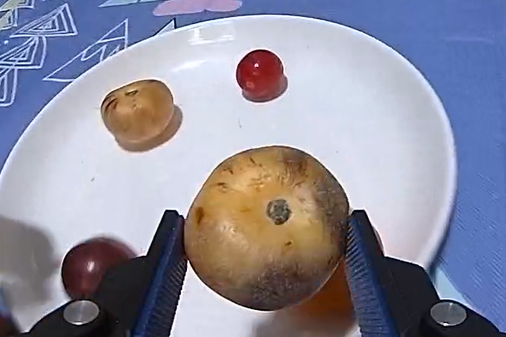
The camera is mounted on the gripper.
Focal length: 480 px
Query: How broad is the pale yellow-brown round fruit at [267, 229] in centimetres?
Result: approx. 4.0 centimetres
